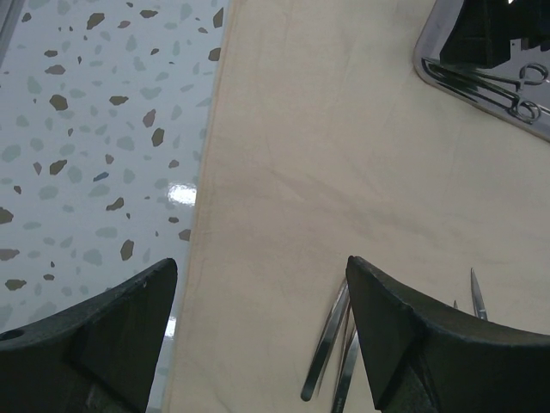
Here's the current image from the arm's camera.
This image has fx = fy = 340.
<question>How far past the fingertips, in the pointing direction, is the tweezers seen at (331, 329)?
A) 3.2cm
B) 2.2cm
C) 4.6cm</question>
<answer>C</answer>
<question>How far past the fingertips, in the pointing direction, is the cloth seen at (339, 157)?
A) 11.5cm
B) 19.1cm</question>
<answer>B</answer>
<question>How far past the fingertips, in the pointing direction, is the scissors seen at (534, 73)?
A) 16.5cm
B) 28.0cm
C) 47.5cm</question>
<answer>B</answer>
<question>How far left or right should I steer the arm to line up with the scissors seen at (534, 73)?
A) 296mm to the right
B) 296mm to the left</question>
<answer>A</answer>
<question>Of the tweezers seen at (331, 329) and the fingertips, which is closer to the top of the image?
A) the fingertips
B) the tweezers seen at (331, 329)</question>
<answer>A</answer>
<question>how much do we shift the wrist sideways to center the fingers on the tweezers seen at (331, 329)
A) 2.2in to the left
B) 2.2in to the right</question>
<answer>B</answer>
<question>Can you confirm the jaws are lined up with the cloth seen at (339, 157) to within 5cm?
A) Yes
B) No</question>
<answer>B</answer>
